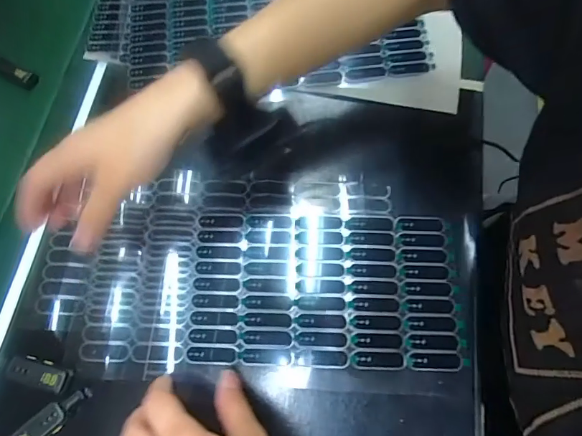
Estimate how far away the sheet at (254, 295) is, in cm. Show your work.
Opposite edges: (43, 268), (471, 290)
True span ≈ 34.5 cm
Span in pixels = sqrt((471 - 43)^2 + (290 - 268)^2) = 429 px
Focal length ≈ 400 px
Depth = focal length * true span / span in pixels = 400 * 34.5 / 429 = 32.2 cm
